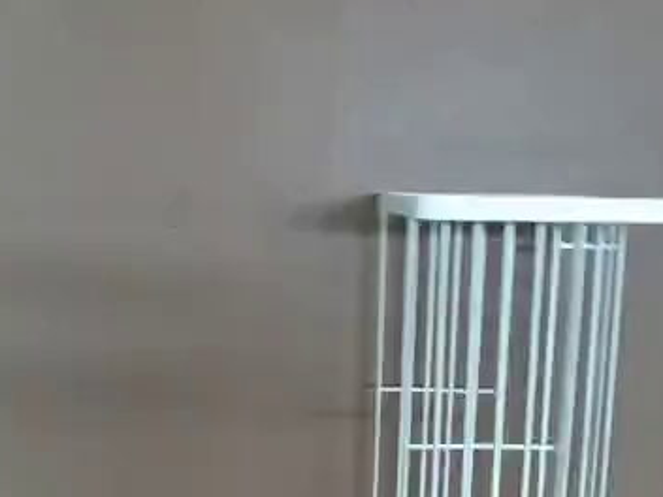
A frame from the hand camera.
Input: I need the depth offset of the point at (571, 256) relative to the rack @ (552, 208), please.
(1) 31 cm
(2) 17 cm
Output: 2
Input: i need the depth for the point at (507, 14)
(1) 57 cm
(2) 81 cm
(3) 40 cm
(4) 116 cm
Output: 1
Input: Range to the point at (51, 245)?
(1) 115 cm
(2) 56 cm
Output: 2
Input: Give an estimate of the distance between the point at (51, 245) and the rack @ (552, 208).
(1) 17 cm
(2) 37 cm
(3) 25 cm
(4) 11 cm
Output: 2
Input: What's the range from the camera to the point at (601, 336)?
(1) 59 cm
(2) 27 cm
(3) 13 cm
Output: 1
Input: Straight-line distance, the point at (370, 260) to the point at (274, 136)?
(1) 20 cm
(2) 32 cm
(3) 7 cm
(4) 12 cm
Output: 4
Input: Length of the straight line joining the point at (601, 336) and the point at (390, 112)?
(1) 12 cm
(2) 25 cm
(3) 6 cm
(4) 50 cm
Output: 2
